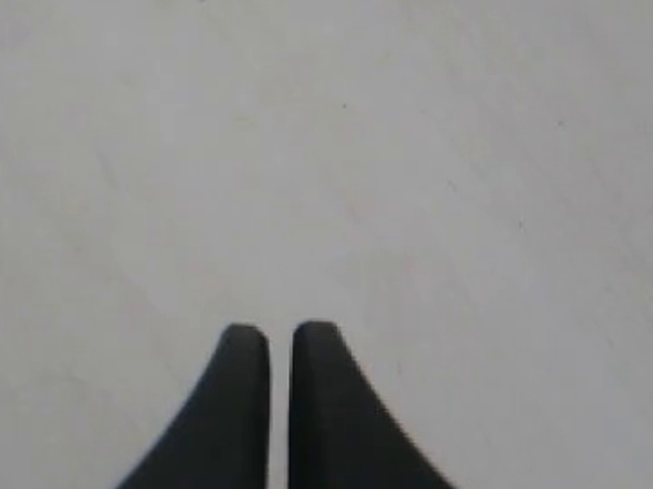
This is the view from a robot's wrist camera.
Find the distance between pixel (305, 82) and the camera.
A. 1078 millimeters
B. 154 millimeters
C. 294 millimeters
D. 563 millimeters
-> C
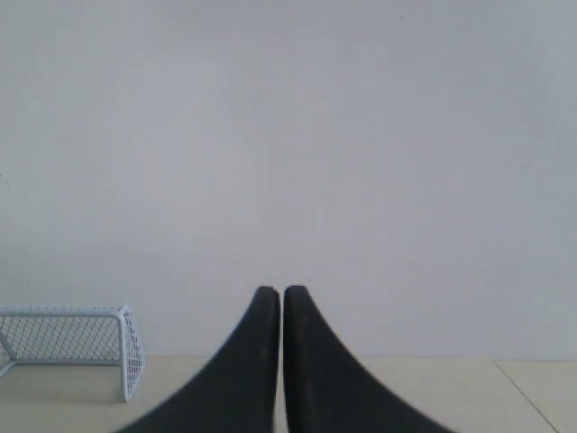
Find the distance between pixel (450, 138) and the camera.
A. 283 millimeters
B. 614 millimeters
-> B
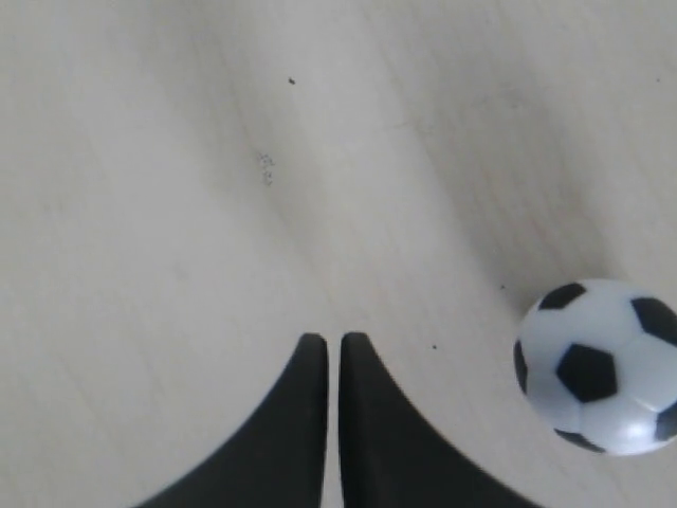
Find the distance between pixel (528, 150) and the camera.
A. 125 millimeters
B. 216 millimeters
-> A
